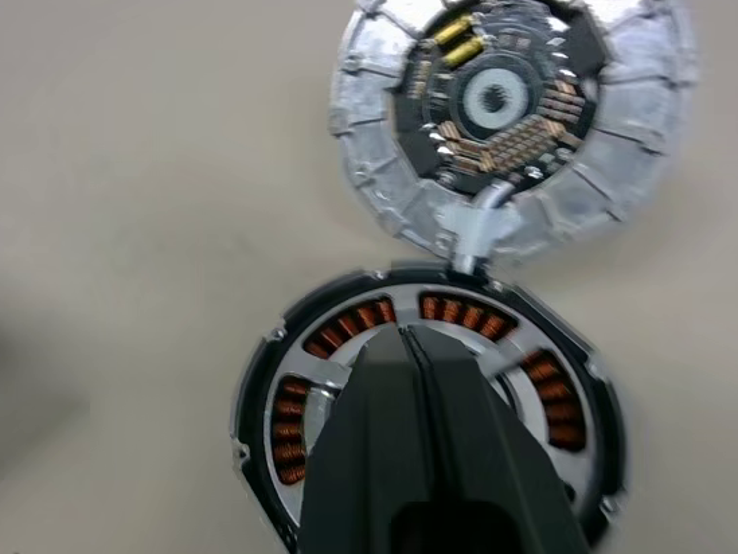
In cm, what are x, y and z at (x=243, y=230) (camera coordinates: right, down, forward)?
(-4.8, -1.8, 20.4)

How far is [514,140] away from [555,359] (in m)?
0.06

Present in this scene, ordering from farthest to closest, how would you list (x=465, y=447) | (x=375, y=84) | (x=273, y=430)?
(x=375, y=84) > (x=273, y=430) > (x=465, y=447)

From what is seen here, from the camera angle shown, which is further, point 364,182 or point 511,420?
point 364,182

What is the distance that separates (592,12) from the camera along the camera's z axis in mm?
133

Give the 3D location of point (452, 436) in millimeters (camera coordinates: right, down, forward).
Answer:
(10, 20, 66)

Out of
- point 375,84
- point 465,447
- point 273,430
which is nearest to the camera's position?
point 465,447

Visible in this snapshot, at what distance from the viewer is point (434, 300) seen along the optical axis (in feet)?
0.44

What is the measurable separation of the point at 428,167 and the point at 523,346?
0.06 meters

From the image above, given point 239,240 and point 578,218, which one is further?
point 239,240

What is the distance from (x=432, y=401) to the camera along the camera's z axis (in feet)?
0.24

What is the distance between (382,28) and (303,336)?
0.09 m

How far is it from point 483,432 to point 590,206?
9.4 centimetres

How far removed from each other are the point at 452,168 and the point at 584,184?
0.117 feet

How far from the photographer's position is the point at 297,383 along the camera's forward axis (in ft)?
0.39

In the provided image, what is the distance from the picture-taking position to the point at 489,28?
14.5 cm

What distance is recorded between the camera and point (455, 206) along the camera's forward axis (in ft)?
0.50

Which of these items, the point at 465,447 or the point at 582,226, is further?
the point at 582,226

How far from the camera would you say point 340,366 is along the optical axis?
0.12 meters

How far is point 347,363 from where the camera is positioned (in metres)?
0.13

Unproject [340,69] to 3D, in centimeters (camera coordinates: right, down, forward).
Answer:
(-0.8, -6.0, 15.5)

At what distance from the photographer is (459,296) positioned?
134 millimetres

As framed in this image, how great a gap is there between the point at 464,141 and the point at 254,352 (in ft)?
0.27
